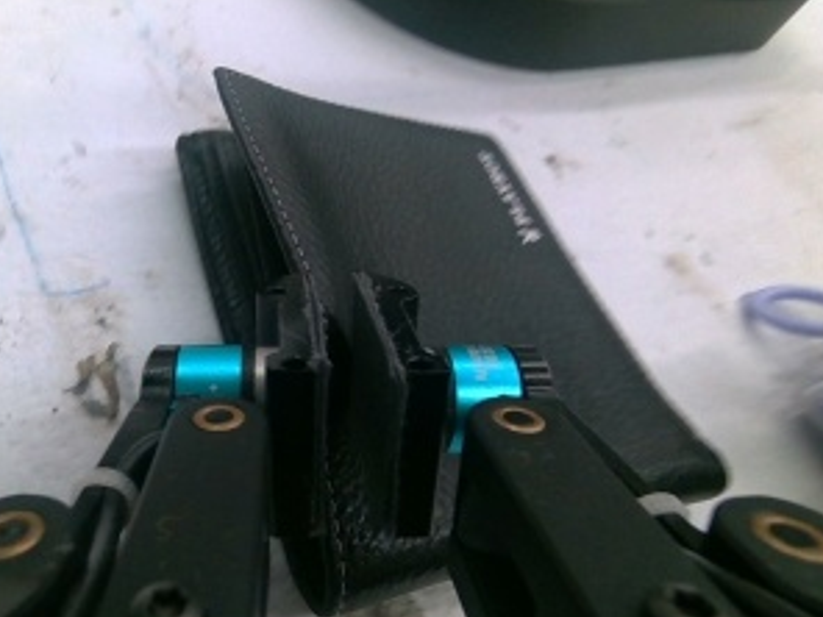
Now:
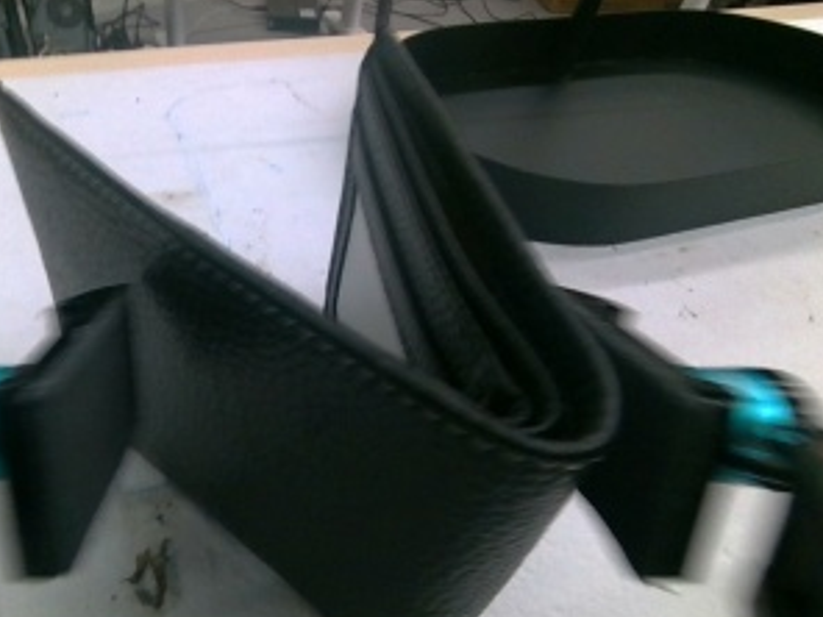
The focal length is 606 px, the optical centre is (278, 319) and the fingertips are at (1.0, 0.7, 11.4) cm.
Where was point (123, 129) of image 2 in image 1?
out of view
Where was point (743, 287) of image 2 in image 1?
[659, 123]
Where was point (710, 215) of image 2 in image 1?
[631, 53]
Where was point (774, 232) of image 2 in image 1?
[681, 77]
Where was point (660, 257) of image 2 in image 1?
[587, 89]
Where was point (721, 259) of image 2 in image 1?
[640, 96]
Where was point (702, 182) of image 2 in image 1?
[637, 11]
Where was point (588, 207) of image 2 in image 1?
[527, 26]
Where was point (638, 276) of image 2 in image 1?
[571, 103]
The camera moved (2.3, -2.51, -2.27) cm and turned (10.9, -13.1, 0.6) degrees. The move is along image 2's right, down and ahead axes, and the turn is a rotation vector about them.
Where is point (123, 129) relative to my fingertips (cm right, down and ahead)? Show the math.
In image 1: out of view, so can't triangulate
Estimated depth ≈ 29.3 cm
Right of the camera = (x - centre x) * depth / focal length = (123 - 278) * 29.3 / 606 = -7.5 cm
Down from the camera = (y - centre y) * depth / focal length = (129 - 319) * 29.3 / 606 = -9.2 cm
Offset = (right, down, depth) - fingertips = (-7.5, -9.2, 29.3) - (1.0, 0.7, 11.4) = (-8.5, -9.9, 17.9) cm
Between the fingers? no
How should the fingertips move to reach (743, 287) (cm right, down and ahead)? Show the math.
In image 1: (659, 123)
Lens distortion: small
With the camera's turn undone = (659, 123) rotated by (-10.9, 13.1, -0.6) degrees = (861, 214)
Shift in x = 861 - 743 = 118 px
Pixels from centre = 861 - 278 = 583 px
Depth = (focal length * move right - pixels from centre * move ahead) / shift = (606 * 2.3 - 583 * (-2.27)) / 118 = (1393.8 - (-1323.41)) / 118 = 2717.21 / 118 = 23.0 cm
Right of the camera ≈ 17.9 cm
Down from the camera ≈ -1.2 cm
Offset = (right, down, depth) - fingertips = (17.9, -1.2, 23.0) - (1.0, 0.7, 11.4) = (16.9, -1.9, 11.6) cm
Between the fingers? no
